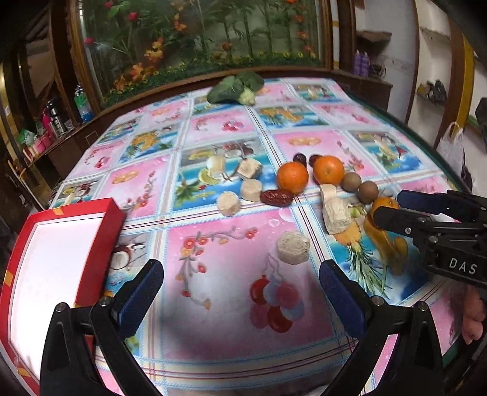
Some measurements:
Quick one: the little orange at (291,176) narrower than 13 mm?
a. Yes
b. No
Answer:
b.
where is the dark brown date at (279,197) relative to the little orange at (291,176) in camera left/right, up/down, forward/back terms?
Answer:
12 mm to the left / 20 mm down / 1 mm forward
